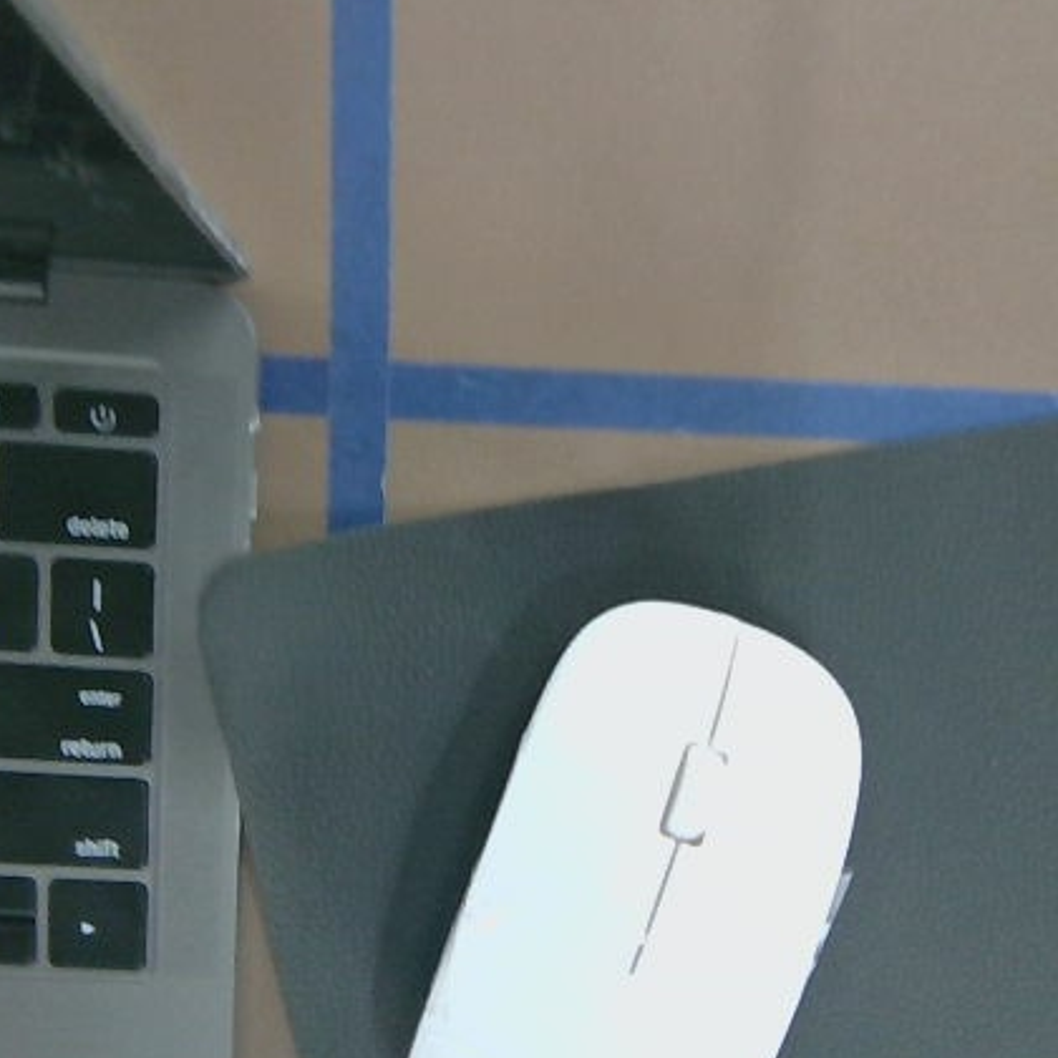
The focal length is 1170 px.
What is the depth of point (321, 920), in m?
0.208
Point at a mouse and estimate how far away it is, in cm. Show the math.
Location: (658, 880)
Edges: (495, 824), (823, 946)
Size in the image = sqrt((823 - 495)^2 + (946 - 824)^2) = 350 px
Real size ≈ 5.5 cm
Depth = focal length * real size / size in the image = 1170 * 5.5 / 350 = 18.4 cm
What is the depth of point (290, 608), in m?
0.199
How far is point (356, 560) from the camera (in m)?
0.199
